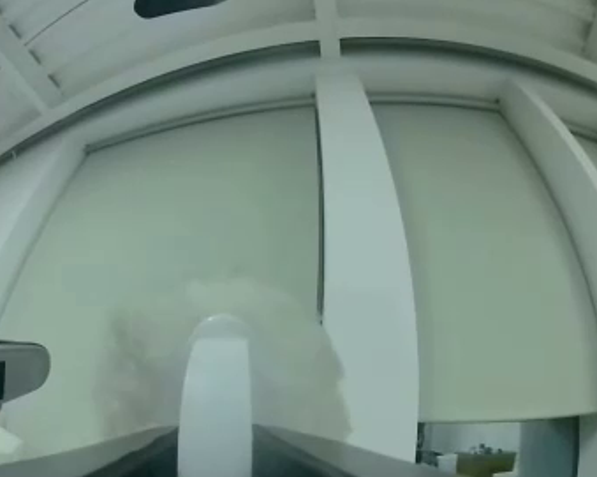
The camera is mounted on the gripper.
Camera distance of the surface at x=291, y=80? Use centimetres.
roughly 132.4 centimetres
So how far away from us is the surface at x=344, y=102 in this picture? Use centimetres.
roughly 110.6 centimetres
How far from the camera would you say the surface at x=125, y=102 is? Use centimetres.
roughly 137.0 centimetres
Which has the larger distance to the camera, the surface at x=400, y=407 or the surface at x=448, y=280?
the surface at x=448, y=280
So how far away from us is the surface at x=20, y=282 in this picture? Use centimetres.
roughly 85.3 centimetres
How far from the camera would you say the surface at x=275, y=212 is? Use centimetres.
roughly 99.1 centimetres
